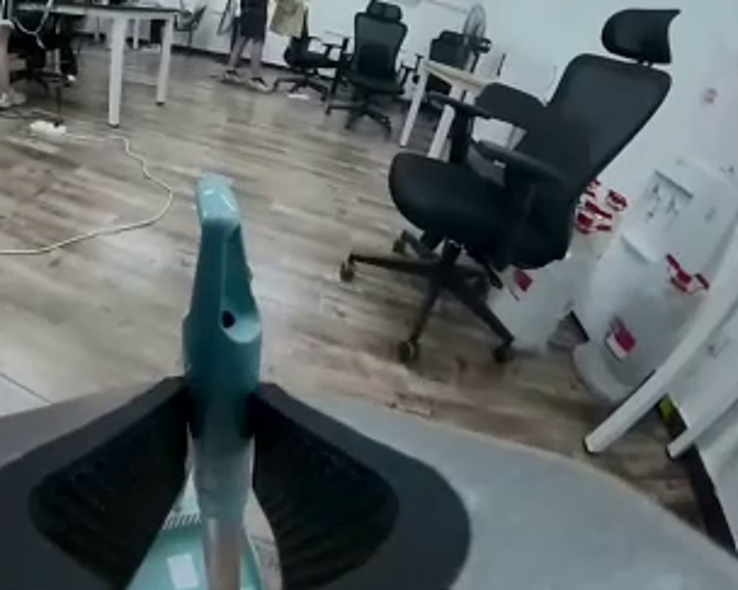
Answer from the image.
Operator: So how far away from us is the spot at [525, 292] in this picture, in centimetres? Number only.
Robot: 143.6
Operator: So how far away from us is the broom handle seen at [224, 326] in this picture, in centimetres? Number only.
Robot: 9.2
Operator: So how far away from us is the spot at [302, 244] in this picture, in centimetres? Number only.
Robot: 148.3
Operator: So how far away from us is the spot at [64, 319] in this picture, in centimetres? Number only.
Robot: 76.9
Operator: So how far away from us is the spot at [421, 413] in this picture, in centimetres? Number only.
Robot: 109.2
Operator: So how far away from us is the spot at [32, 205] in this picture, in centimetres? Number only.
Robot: 97.0
